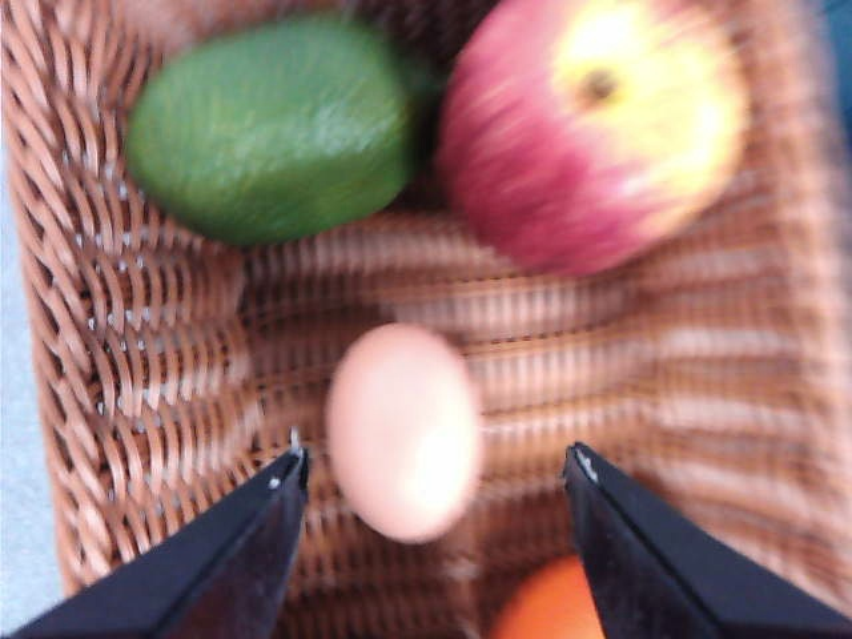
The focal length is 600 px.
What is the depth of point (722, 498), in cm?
18.0
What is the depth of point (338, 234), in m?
0.20
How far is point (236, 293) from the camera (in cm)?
19.5
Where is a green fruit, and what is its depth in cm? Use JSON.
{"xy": [285, 129], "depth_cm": 14.7}
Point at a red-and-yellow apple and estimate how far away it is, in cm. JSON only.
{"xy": [595, 113], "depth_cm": 13.2}
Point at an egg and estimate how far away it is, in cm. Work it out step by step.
Location: (404, 420)
Edges: (397, 323), (411, 542)
Size in pixels = sqrt((411 - 397)^2 + (542 - 323)^2) = 219 px
Real size ≈ 6.1 cm
Depth = focal length * real size / size in pixels = 600 * 6.1 / 219 = 16.7 cm
